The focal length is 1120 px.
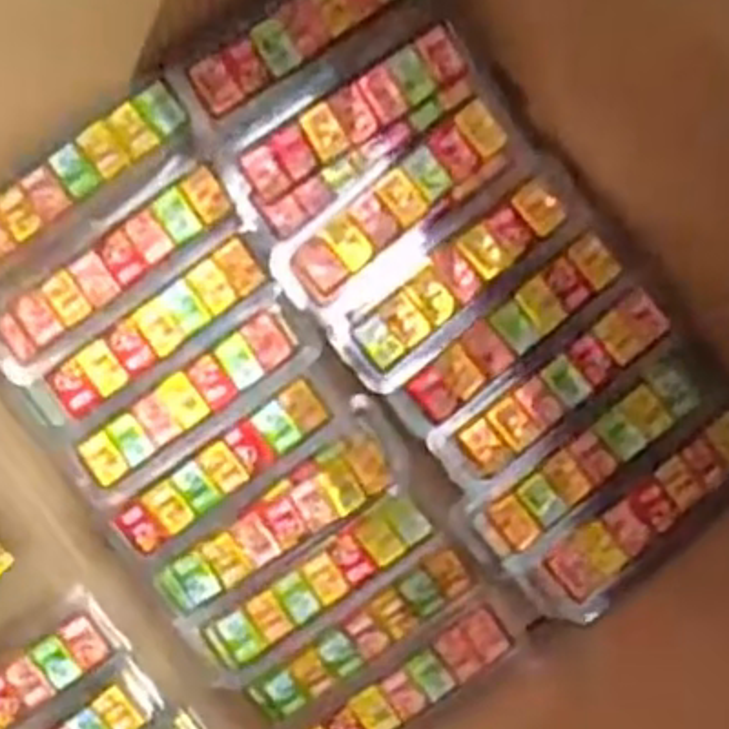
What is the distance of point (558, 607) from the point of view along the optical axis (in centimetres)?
56.2

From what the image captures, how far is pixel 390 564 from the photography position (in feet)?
1.826

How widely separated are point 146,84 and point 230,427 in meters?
0.174

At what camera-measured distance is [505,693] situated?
533mm

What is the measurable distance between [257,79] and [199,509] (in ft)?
0.699

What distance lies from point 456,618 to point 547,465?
89mm

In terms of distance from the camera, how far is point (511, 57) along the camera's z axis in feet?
1.905

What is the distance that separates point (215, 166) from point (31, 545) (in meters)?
0.221

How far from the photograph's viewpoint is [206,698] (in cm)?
58.7

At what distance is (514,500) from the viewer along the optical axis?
565 millimetres

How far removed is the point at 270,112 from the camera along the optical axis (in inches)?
22.52

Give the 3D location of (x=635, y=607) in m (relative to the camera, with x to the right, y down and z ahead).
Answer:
(0.128, 0.116, 0.526)

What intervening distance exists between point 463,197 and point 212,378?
0.158 m

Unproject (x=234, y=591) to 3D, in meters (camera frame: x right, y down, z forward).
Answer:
(-0.066, 0.115, 0.554)

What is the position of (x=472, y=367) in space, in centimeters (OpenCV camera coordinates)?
(5.4, 0.3, 57.0)

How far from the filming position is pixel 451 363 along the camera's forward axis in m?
0.569

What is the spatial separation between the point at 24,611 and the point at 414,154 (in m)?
0.311

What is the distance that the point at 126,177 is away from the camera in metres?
0.558
